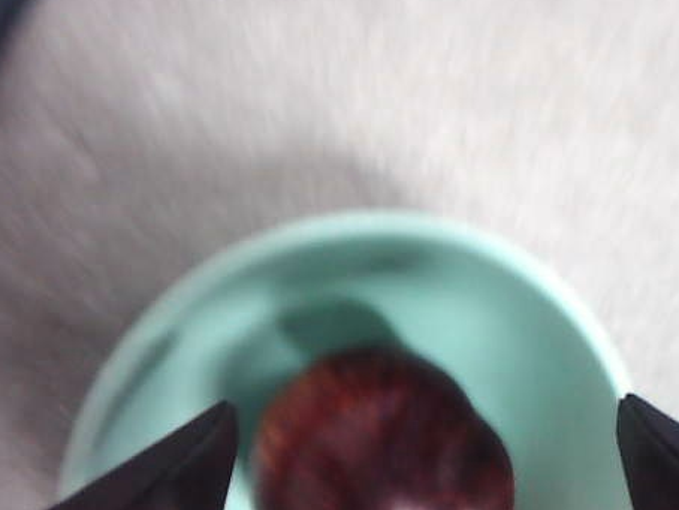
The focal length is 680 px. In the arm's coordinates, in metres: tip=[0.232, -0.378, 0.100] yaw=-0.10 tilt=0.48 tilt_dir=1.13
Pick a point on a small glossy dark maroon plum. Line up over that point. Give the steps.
Small glossy dark maroon plum: pixel (386, 485)
Where the gripper would land: (410, 396)
Gap right in the image ≈ -0.006 m
Gap up in the image ≈ -0.018 m
Image right, in the arm's axes = (cos(yaw), sin(yaw)) = (cos(-0.10), sin(-0.10)) = (0.995, -0.100)
Image up, in the arm's axes = (-sin(yaw), cos(yaw)) = (0.100, 0.995)
Move = gap right × image right + gap up × image up = -0.006 × (0.995, -0.100) + (-0.018) × (0.100, 0.995) = (-0.008, -0.017) m
Target = tip + move = (0.232, -0.378) + (-0.008, -0.017) = (0.224, -0.395) m
Length of the move = √((-0.008)² + (-0.017)²) = 0.019 m
Lined up already (within 0.02 m)? 0.019 < 0.02, so yes
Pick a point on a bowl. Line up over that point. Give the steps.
Bowl: pixel (310, 289)
Where the gripper would land: (410, 396)
Gap right in the image ≈ -0.023 m
Gap up in the image ≈ 0.026 m
Image right, in the arm's axes = (cos(yaw), sin(yaw)) = (cos(-0.10), sin(-0.10)) = (0.995, -0.100)
Image up, in the arm's axes = (-sin(yaw), cos(yaw)) = (0.100, 0.995)
Move = gap right × image right + gap up × image up = -0.023 × (0.995, -0.100) + 0.026 × (0.100, 0.995) = (-0.020, 0.028) m
Target = tip + move = (0.232, -0.378) + (-0.020, 0.028) = (0.212, -0.350) m
Length of the move = √((-0.020)² + 0.028²) = 0.034 m
Lined up already (within 0.02 m)? 0.034 ≥ 0.02, so no
